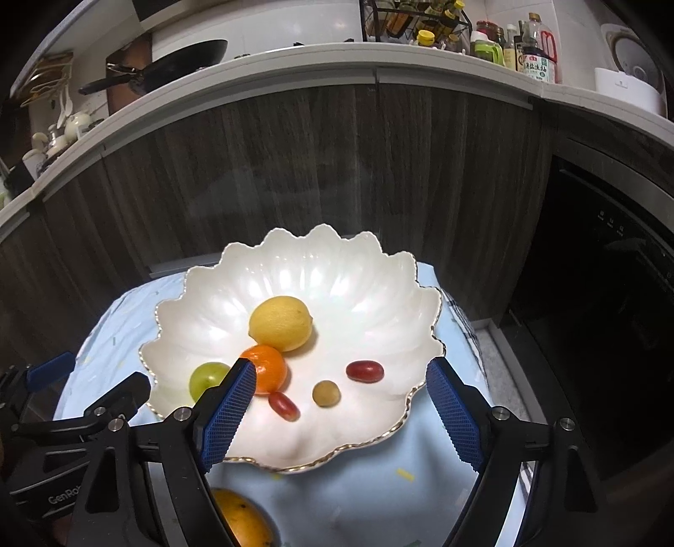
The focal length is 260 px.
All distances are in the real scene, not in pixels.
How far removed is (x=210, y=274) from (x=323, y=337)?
0.160 m

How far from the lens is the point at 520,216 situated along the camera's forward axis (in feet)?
1.690

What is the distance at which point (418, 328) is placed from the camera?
0.721 feet

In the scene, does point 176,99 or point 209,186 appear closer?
point 176,99

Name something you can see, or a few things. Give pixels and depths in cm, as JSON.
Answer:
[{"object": "tangerine", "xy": [268, 369], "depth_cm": 20.7}, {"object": "green apple", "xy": [204, 378], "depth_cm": 18.3}, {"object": "bowl", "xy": [358, 273], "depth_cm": 30.3}, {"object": "lemon", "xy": [281, 323], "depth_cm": 22.8}, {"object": "small olive-brown fruit", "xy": [325, 393], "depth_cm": 20.2}]

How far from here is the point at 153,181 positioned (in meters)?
0.400

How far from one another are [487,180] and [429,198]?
147 millimetres

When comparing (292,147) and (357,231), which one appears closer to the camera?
(292,147)

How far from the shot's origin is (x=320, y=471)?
168mm

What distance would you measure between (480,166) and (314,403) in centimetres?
52.8

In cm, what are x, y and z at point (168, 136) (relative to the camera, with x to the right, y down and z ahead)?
(-32.6, -29.2, 35.0)

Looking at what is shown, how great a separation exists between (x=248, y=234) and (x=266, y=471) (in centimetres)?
45.5

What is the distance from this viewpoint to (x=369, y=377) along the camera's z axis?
0.216 metres

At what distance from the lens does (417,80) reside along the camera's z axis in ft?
1.088

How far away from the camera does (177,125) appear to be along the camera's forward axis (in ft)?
1.114

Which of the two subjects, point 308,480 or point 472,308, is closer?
point 308,480

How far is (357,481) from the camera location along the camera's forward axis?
160mm

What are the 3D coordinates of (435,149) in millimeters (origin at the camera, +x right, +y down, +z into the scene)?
(182, -269, 422)
